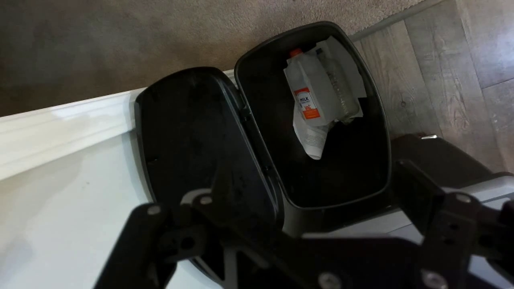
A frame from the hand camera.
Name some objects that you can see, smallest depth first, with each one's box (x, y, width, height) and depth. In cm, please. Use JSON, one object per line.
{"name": "black trash can", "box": [135, 22, 256, 204], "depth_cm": 56.6}
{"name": "clear plastic container", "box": [285, 49, 56, 77], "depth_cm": 89.1}
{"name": "clear plastic container", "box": [316, 49, 43, 73], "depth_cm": 99.6}

